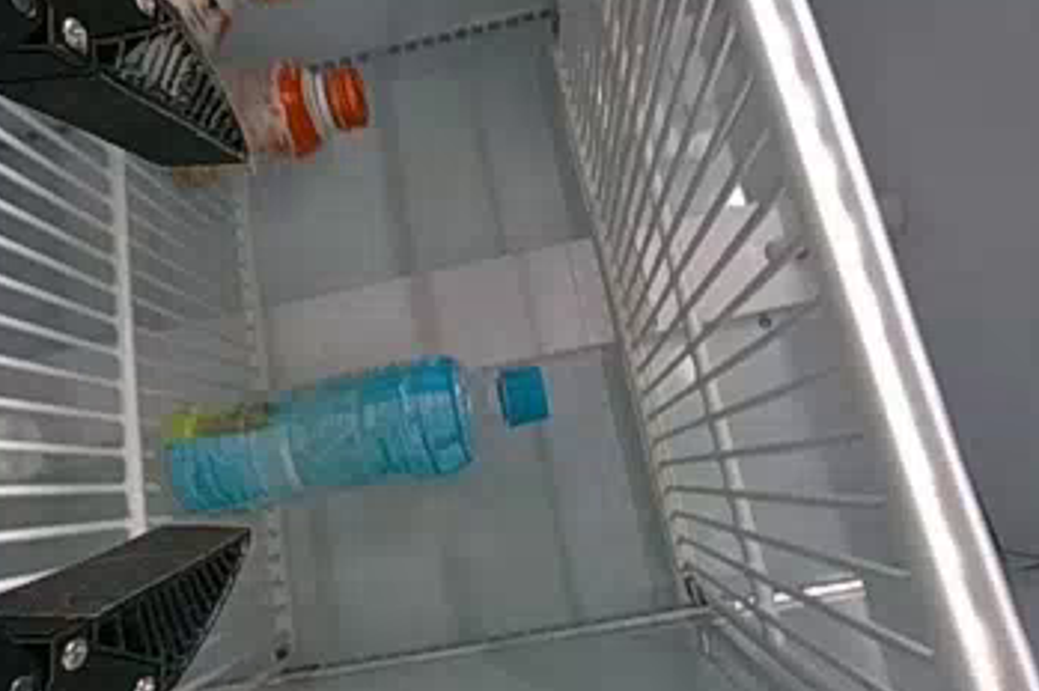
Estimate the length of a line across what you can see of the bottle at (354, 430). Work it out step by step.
Physical span ≈ 19.8 cm
Edge pixels: (169, 463), (544, 398)
Span in the image = √((544 - 169)² + (463 - 398)²) = 381 px
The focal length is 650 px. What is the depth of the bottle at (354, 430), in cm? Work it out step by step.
Distance from the camera = focal length · physical span / span in the image = 650 · 19.8 / 381 = 33.8 cm
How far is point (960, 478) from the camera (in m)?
0.133
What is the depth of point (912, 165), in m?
0.417
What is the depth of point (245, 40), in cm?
49.5
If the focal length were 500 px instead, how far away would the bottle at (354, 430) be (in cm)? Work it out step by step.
Distance from the camera = focal length · physical span / span in the image = 500 · 19.8 / 381 = 26.0 cm
